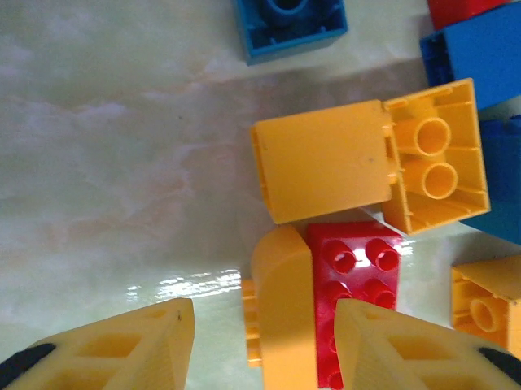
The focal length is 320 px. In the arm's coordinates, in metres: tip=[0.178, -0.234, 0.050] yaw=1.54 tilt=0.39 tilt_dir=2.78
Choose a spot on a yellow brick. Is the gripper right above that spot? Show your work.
Yellow brick: at (281, 301)
Spot straight below the gripper: (259, 279)
Gap right in the picture ~ 0.007 m
Gap up in the picture ~ -0.009 m
Picture right, in the arm's axes = (cos(yaw), sin(yaw)) = (cos(1.54), sin(1.54)) = (0.031, 1.000)
Picture up, in the arm's axes = (-sin(yaw), cos(yaw)) = (-1.000, 0.031)
Move = gap right * picture right + gap up * picture up = 0.007 * (0.031, 1.000) + (-0.009) * (-1.000, 0.031) = (0.009, 0.007) m
Goal = tip + move = (0.178, -0.234) + (0.009, 0.007) = (0.187, -0.227) m
Distance to move = sqrt(0.009**2 + 0.007**2) = 0.011 m
Lined up (within 0.02 m)? 0.011 < 0.02, so yes
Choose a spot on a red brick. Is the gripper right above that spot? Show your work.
Red brick: at (358, 280)
Spot straight below the gripper: (259, 279)
Gap right in the picture ~ 0.039 m
Gap up in the picture ~ -0.007 m
Picture right, in the arm's axes = (cos(yaw), sin(yaw)) = (cos(1.54), sin(1.54)) = (0.031, 1.000)
Picture up, in the arm's axes = (-sin(yaw), cos(yaw)) = (-1.000, 0.031)
Move = gap right * picture right + gap up * picture up = 0.039 * (0.031, 1.000) + (-0.007) * (-1.000, 0.031) = (0.008, 0.039) m
Goal = tip + move = (0.178, -0.234) + (0.008, 0.039) = (0.186, -0.195) m
Distance to move = sqrt(0.008**2 + 0.039**2) = 0.040 m
Lined up (within 0.02 m)? 0.040 >= 0.02, so no
